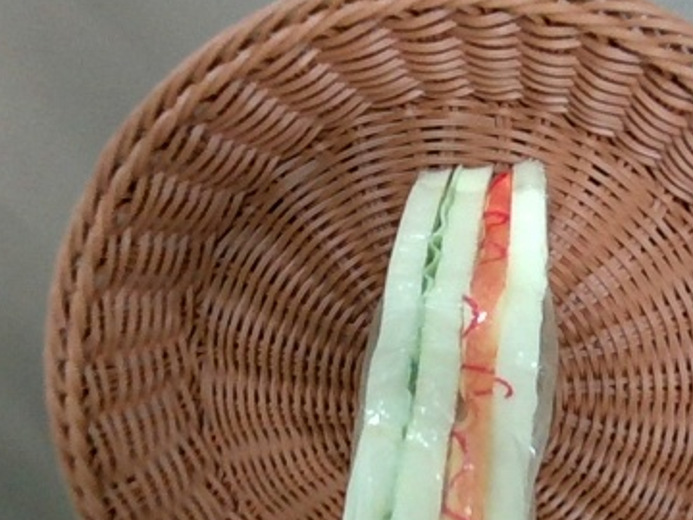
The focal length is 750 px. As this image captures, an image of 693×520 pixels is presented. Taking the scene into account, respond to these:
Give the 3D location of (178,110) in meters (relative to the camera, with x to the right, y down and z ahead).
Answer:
(-0.053, -0.047, 0.256)

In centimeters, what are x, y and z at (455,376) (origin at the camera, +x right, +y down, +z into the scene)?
(3.1, 3.3, 20.7)

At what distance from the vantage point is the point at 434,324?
0.22 m

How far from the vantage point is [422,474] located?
0.19 metres

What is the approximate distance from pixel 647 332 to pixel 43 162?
25.3 cm

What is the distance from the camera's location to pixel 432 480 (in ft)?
0.62

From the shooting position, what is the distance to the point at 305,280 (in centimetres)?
30.1

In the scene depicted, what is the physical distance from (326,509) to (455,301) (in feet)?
0.43

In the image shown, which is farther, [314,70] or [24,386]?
[24,386]

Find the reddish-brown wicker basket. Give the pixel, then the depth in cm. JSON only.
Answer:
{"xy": [208, 289], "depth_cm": 31.0}

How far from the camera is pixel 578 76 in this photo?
24.9 centimetres

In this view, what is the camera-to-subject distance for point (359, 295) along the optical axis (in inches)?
11.57

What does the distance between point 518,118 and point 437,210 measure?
5.7 cm

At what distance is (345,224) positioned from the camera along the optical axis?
0.963 feet

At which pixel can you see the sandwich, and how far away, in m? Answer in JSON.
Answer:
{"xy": [451, 384], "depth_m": 0.206}

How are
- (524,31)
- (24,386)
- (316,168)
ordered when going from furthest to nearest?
1. (24,386)
2. (316,168)
3. (524,31)

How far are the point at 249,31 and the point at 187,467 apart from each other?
0.568 ft

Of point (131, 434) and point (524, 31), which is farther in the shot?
point (131, 434)

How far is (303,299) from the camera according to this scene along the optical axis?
0.30 metres
